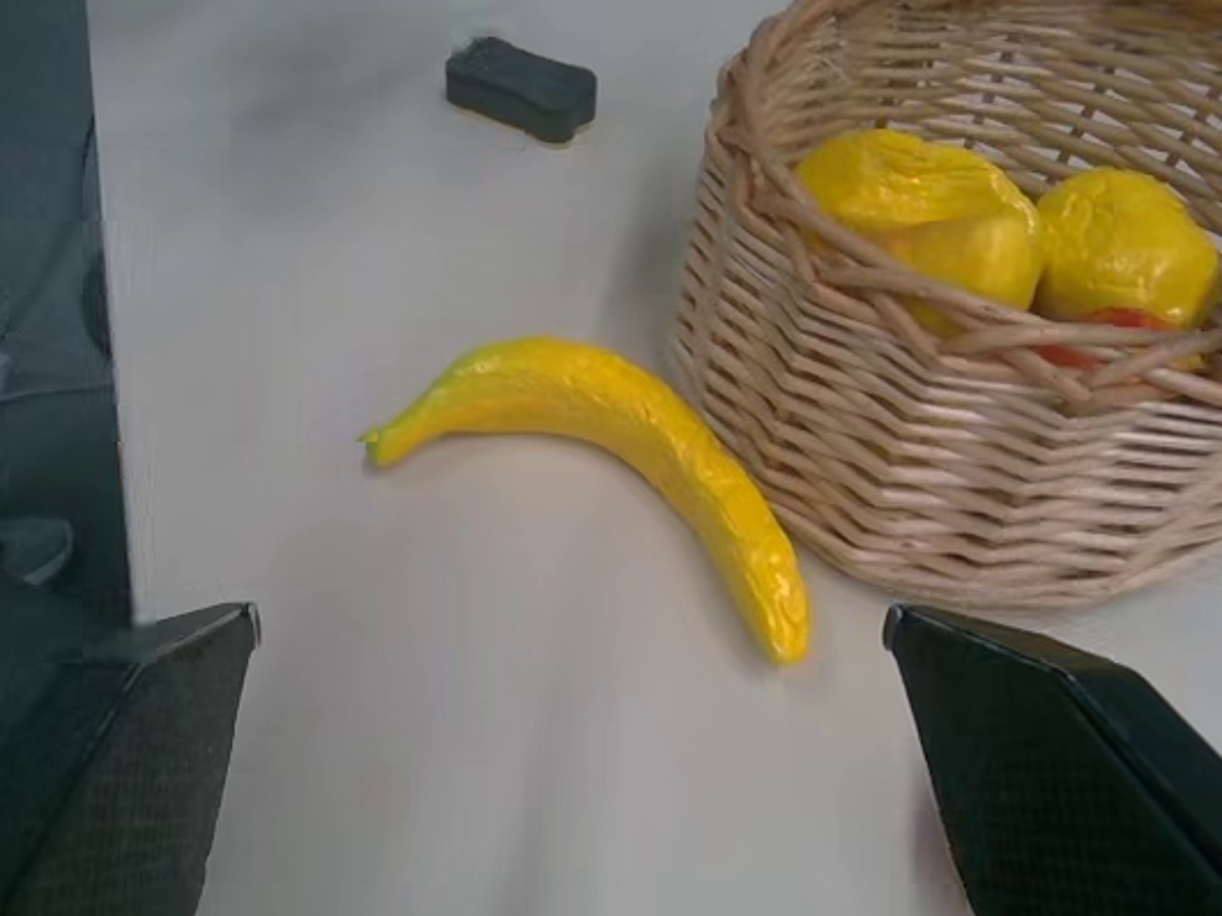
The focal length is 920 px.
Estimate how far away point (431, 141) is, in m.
0.434
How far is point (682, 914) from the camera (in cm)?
23.1
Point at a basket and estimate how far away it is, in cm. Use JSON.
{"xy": [937, 461], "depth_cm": 23.9}
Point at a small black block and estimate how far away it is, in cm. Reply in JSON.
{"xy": [518, 86], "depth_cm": 43.0}
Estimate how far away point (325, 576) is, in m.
0.287
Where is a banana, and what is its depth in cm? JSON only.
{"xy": [617, 436], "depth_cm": 29.2}
